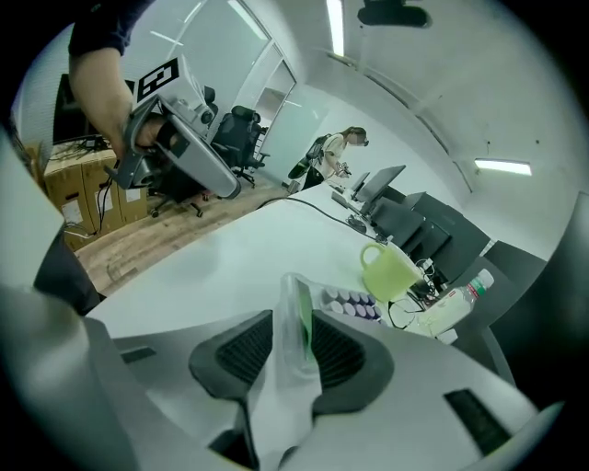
[request] Camera distance of the green mug seen at (392, 266) in inches? Answer in a sentence.
[reply] The camera is 7.9 inches from the green mug seen at (392, 266).
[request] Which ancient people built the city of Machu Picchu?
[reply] The Inca built Machu Picchu in the Andes of present-day Peru.
[request] what is distance between the green mug seen at (392, 266) and the spot at (397, 143)
Use inches. Answer in a sentence.
[reply] I get 145.7 inches.
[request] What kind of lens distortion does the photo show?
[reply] Wide-angle fisheye distortion
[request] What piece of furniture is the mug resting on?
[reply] A table
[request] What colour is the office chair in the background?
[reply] Black
[request] The spot at (384, 261) or the spot at (188, 206): which one is nearer the camera? Tell me briefly.
[reply] The spot at (384, 261), I think.
